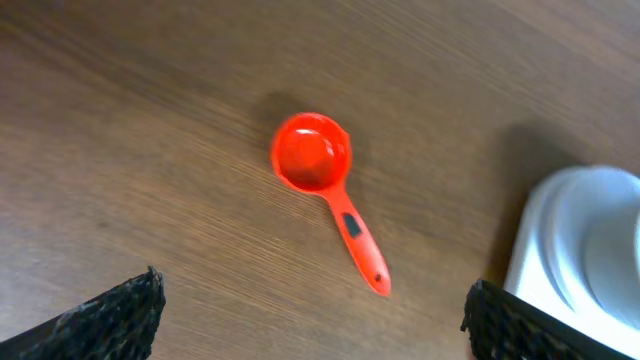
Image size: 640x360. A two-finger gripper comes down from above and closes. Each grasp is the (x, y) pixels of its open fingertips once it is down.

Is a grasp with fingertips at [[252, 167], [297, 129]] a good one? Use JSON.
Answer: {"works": false, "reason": "finger_hits_object"}

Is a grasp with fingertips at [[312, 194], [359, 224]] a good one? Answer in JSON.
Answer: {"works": false, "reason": "too_narrow"}

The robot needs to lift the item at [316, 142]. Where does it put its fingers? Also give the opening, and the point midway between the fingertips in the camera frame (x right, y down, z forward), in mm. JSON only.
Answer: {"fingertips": [[316, 228], [354, 191]], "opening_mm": 44, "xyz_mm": [12, 23, 257]}

